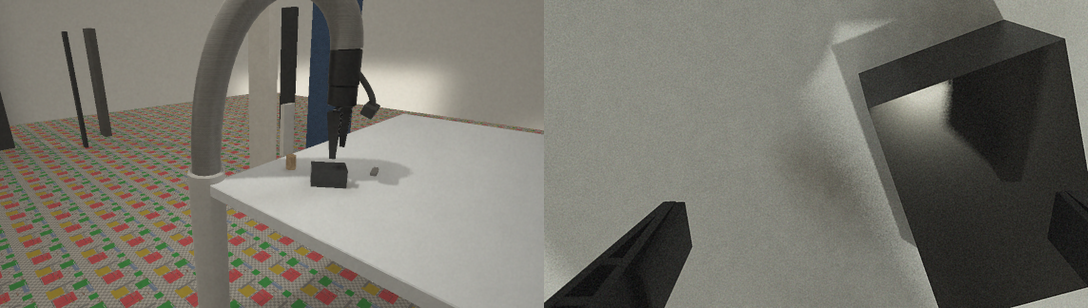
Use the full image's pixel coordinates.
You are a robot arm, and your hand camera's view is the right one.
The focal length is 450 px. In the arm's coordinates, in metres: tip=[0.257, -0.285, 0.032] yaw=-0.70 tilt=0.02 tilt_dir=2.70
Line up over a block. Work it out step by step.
Block: at (982, 160)
Where the gripper would land: (854, 128)
Offset right in the image: about 0.035 m
Offset up in the image: about 0.006 m (measured parallel to the ground, though from here the point appears below the landing spot)
Image right, in the arm's axes = (cos(yaw), sin(yaw)) = (cos(-0.70), sin(-0.70)) = (0.765, -0.644)
Image up, in the arm's axes = (-sin(yaw), cos(yaw)) = (0.644, 0.765)
Move = offset right * image right + offset up * image up = 0.035 * (0.765, -0.644) + 0.006 * (0.644, 0.765) = (0.031, -0.018) m
New position = tip + move = (0.257, -0.285) + (0.031, -0.018) = (0.288, -0.303) m
Length of the move = sqrt(0.031^2 + (-0.018)^2) = 0.036 m
Already lined up (within 0.02 m)? 0.036 >= 0.02, so no
